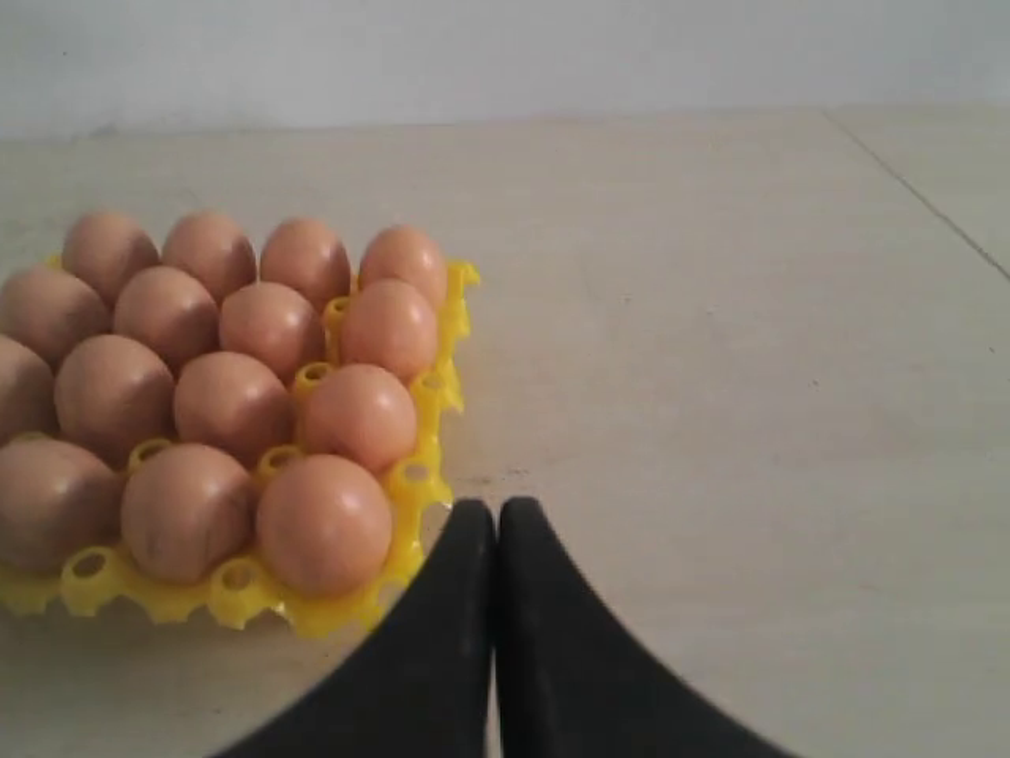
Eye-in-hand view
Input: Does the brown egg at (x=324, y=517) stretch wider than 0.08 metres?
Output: Nope
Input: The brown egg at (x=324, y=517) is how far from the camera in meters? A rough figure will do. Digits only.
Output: 0.25
